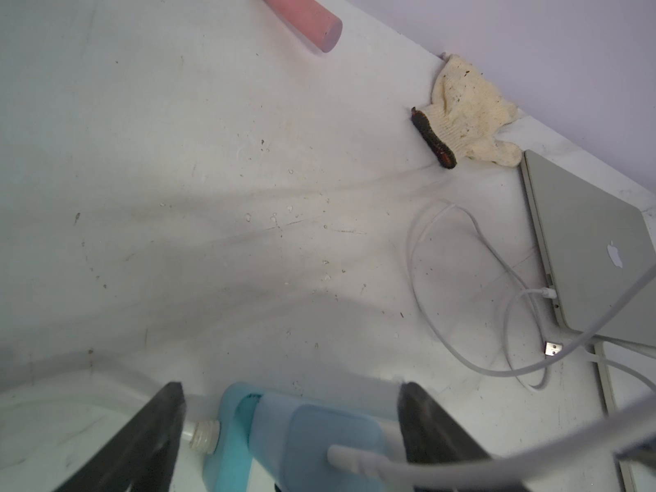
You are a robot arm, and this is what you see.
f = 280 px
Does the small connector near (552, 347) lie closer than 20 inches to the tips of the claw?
yes

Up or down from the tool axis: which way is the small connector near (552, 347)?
down

